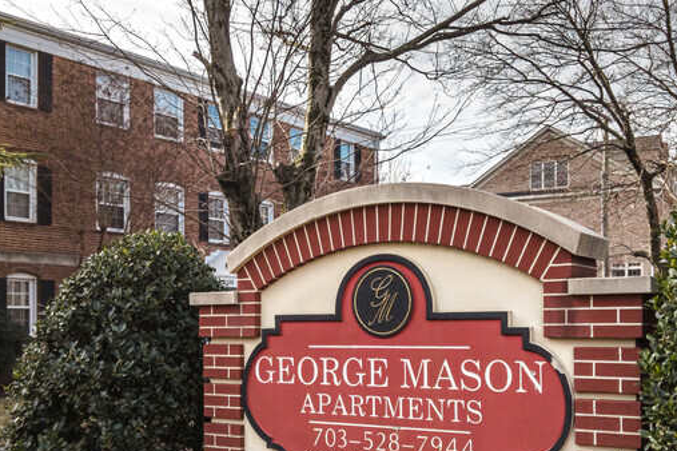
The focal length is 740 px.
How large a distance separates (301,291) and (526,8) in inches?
241

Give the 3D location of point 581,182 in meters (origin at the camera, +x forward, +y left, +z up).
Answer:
(25.49, -8.22, 1.43)

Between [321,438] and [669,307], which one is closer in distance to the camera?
[669,307]

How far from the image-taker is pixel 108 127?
18.2 m

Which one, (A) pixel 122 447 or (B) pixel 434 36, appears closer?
(A) pixel 122 447

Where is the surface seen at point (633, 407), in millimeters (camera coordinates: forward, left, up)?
(3681, -1476, -915)

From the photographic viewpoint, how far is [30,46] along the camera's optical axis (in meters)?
18.2

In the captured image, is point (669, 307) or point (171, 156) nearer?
point (669, 307)

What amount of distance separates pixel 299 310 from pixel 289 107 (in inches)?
146

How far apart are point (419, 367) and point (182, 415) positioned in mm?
1915

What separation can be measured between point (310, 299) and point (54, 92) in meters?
16.0

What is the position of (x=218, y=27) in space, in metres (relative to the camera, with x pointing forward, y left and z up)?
(7.35, 1.17, 1.92)

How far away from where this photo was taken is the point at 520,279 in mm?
4087

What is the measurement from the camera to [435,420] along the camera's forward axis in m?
4.24

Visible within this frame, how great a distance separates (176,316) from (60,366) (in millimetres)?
900

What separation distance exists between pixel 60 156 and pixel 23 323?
14.0 feet

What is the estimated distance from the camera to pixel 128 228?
17.7m

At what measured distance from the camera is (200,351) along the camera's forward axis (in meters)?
5.50

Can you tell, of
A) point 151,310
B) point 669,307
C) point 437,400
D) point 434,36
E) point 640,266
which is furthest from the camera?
point 640,266

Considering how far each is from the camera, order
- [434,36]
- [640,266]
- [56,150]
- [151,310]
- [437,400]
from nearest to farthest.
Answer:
[437,400]
[151,310]
[434,36]
[56,150]
[640,266]

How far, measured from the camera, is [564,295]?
3.91 m

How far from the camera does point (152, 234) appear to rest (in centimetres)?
596

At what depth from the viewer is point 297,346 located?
15.7 feet
